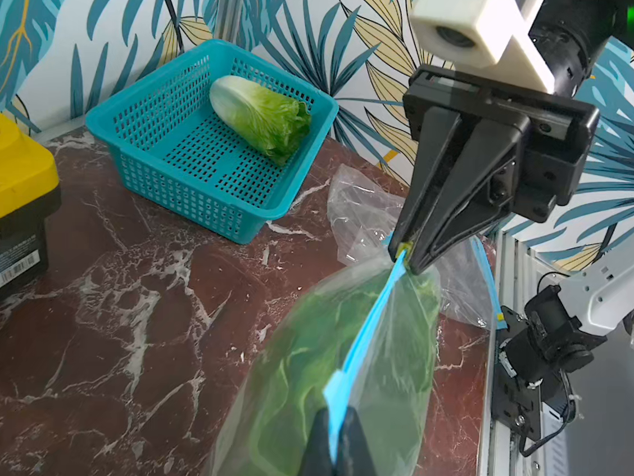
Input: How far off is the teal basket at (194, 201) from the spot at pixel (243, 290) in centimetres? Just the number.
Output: 12.6
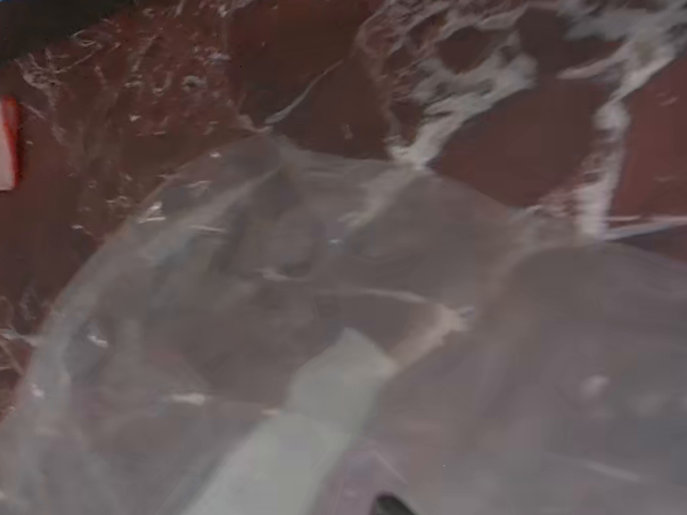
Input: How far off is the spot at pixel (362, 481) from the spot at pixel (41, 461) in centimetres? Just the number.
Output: 21.8
